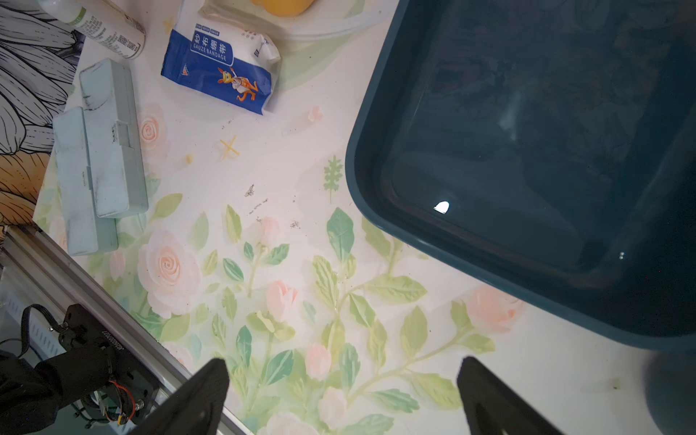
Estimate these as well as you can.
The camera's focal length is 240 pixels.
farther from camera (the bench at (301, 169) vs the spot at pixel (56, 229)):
the spot at pixel (56, 229)
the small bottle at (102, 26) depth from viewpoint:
303 mm
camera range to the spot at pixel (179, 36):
283 mm
